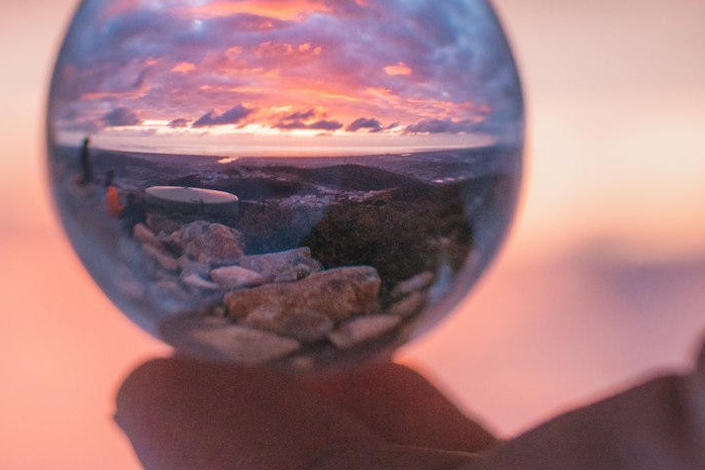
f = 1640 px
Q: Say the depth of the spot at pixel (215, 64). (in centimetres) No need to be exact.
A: 17
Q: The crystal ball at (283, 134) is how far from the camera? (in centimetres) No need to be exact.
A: 16
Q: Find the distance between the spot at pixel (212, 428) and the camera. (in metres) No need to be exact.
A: 0.17
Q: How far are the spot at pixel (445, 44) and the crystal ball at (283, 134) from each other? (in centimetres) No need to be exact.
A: 2
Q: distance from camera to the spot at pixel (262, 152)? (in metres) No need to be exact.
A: 0.16
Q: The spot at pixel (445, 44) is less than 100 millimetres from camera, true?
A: no
